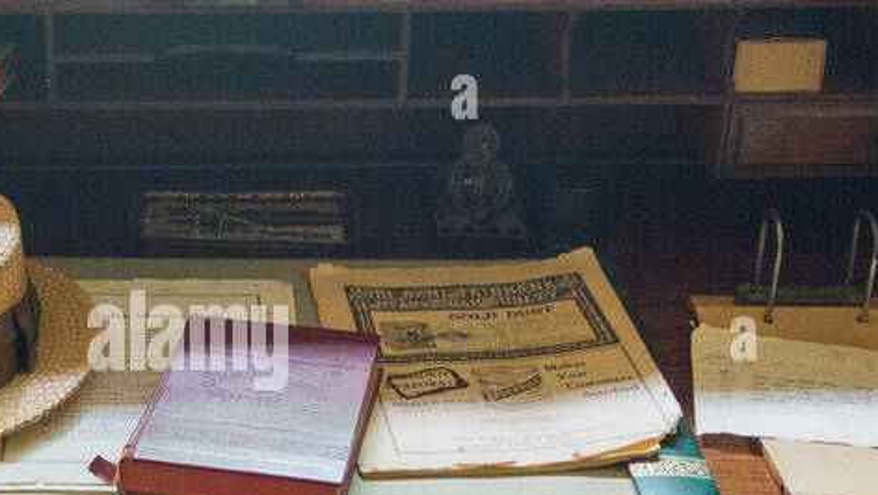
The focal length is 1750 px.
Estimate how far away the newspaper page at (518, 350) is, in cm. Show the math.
Opposite edges: (367, 433), (681, 417)
Actual size ≈ 25.9 cm
Size in pixels = √((681 − 367)² + (433 − 417)²) = 314 px
Distance = focal length × actual size ÷ size in pixels = 1750 × 25.9 ÷ 314 = 144.3 cm
